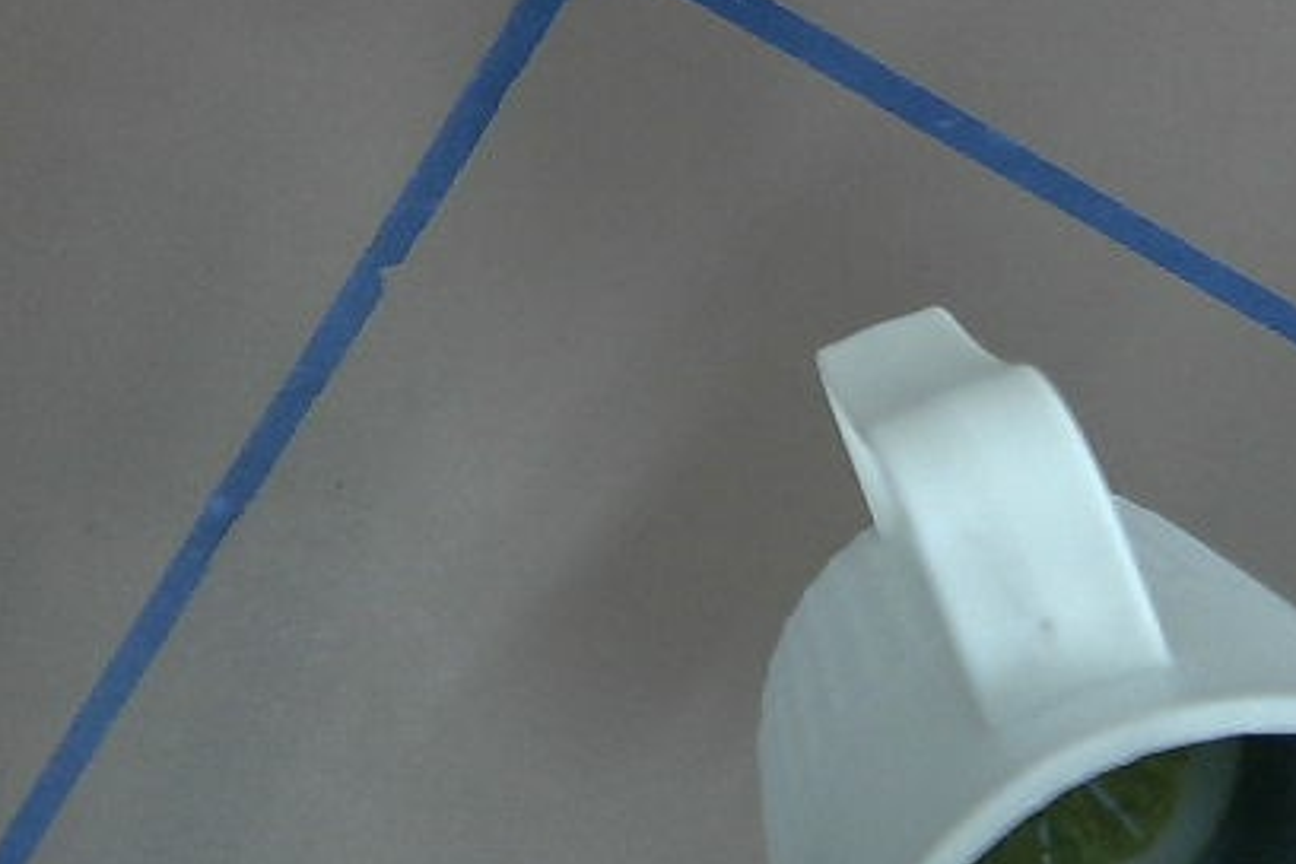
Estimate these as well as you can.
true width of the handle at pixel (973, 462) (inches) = 0.9
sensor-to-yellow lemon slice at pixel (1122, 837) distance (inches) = 7.9
